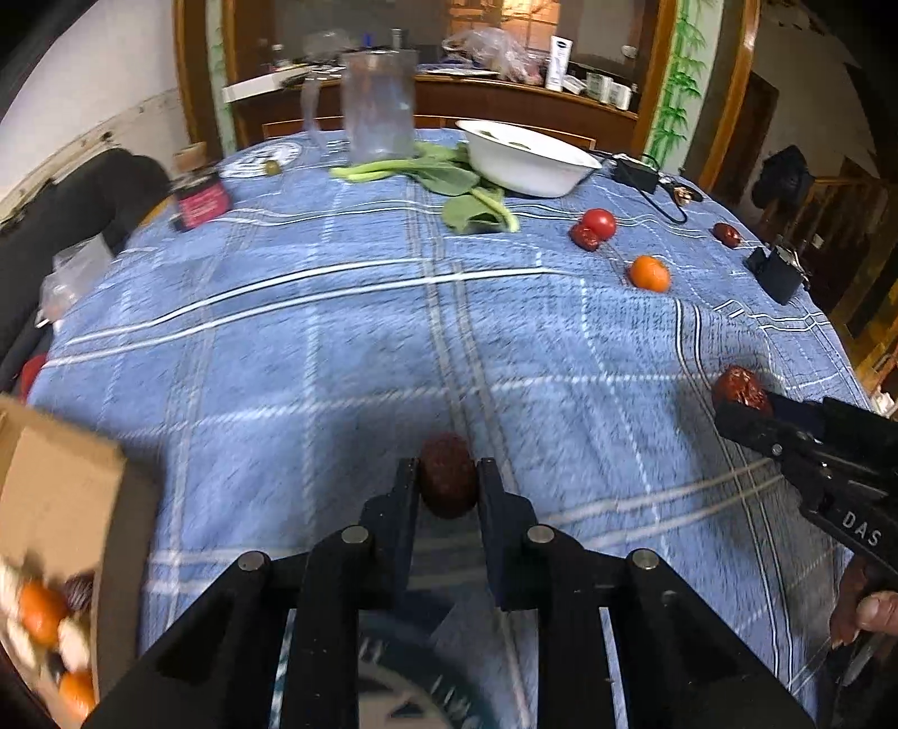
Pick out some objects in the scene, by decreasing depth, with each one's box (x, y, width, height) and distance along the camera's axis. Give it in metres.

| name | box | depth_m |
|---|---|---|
| black power adapter | [611, 156, 48, 39] | 0.381 |
| green leafy vegetable | [331, 156, 148, 40] | 0.303 |
| green leafy vegetable | [442, 187, 78, 47] | 0.275 |
| white bowl | [457, 119, 144, 79] | 0.258 |
| red cherry tomato | [581, 209, 36, 33] | 0.258 |
| clear plastic pitcher | [341, 50, 77, 115] | 0.251 |
| small jar | [172, 142, 59, 88] | 0.233 |
| orange fruit | [629, 255, 42, 38] | 0.217 |

